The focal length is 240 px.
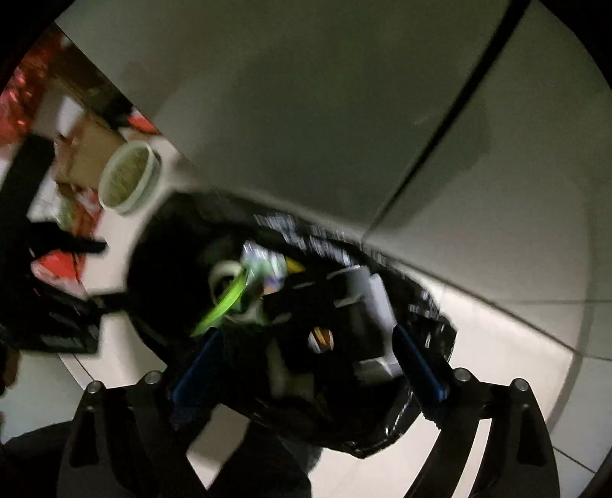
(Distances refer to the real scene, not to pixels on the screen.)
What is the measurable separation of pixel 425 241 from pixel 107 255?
1.00 metres

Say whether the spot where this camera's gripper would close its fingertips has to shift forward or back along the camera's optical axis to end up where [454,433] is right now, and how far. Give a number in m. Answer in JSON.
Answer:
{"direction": "back", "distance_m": 0.084}

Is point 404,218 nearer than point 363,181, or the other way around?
point 363,181

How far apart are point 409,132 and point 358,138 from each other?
0.05 meters

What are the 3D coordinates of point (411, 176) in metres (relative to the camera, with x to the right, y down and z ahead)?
(0.104, -0.090, 0.209)

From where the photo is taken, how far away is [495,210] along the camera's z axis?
17.8 centimetres

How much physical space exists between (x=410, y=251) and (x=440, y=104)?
1.236 ft

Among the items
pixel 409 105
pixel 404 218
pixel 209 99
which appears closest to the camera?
pixel 409 105

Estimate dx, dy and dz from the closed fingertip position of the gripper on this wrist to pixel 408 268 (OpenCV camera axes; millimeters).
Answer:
(266, -30, 458)

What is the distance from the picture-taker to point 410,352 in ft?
0.29

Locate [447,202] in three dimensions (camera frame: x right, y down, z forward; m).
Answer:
(0.152, -0.069, 0.219)

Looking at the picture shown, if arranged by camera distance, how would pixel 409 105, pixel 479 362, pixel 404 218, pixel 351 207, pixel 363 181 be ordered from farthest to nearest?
pixel 479 362 → pixel 351 207 → pixel 404 218 → pixel 363 181 → pixel 409 105

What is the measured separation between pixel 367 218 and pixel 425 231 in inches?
4.10

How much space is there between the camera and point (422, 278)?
1.905 feet

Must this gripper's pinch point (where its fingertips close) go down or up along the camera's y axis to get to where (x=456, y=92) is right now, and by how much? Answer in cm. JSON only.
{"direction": "up", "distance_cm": 13.9}

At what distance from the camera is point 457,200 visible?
0.673 ft

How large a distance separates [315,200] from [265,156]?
131 mm

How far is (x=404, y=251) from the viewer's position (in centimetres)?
48.2

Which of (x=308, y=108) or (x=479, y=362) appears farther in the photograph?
(x=479, y=362)

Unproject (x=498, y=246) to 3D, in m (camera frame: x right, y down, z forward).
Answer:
(0.254, -0.026, 0.238)

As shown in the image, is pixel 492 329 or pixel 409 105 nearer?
pixel 409 105

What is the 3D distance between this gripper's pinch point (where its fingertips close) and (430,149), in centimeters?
16.6

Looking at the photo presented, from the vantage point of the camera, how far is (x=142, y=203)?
662 millimetres

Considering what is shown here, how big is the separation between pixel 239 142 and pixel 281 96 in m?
0.14

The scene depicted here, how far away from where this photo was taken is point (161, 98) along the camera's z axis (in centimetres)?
19.8

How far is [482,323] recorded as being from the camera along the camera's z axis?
1.834ft

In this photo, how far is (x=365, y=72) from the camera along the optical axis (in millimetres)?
110
